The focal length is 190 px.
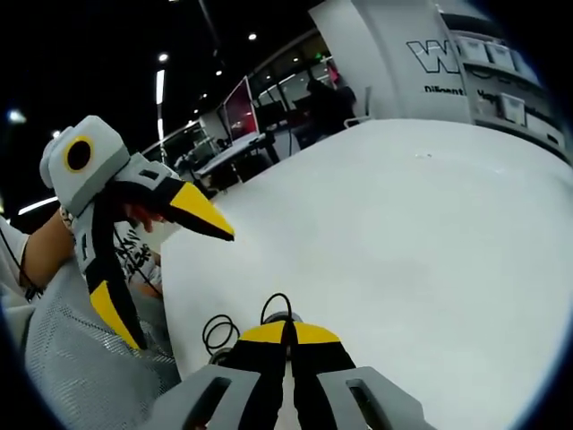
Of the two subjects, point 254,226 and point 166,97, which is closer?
point 254,226

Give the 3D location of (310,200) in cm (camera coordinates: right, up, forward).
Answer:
(3.6, 4.9, 32.8)

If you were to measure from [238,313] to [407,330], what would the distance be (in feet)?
0.551

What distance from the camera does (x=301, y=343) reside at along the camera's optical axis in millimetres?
77

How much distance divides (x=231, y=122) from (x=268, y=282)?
0.800m

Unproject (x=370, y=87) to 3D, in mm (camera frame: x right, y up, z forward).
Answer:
(772, 1348, 1330)

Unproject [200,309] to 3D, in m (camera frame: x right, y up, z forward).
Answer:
(-0.114, -0.105, 0.212)

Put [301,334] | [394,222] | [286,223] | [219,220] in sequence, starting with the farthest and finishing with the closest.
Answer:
[286,223] → [394,222] → [219,220] → [301,334]

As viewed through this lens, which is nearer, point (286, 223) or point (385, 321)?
point (385, 321)

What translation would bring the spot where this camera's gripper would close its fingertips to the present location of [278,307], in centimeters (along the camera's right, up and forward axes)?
(-1.5, -1.8, 5.3)

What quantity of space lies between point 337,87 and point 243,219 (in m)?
2.138

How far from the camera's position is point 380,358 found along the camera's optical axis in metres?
0.105

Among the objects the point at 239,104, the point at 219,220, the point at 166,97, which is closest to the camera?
the point at 219,220

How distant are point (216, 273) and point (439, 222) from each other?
1.009 ft

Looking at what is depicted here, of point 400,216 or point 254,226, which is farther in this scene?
point 254,226

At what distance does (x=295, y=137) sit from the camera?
1838 millimetres

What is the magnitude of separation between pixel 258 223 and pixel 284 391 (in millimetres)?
264

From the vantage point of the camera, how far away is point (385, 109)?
53.66 inches

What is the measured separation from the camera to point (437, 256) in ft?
0.483

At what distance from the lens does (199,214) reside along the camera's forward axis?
0.106 meters

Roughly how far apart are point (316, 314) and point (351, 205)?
0.173 m

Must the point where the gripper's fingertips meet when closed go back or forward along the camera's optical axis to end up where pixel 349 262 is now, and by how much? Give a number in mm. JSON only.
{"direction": "forward", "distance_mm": 66}

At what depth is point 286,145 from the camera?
1.880 meters

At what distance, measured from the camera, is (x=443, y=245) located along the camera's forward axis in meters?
0.152

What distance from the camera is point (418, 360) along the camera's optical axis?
0.292 ft

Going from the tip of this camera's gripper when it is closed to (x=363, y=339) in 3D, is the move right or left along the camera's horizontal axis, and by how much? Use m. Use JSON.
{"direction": "right", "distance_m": 0.054}

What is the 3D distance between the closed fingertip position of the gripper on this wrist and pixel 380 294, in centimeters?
8.1
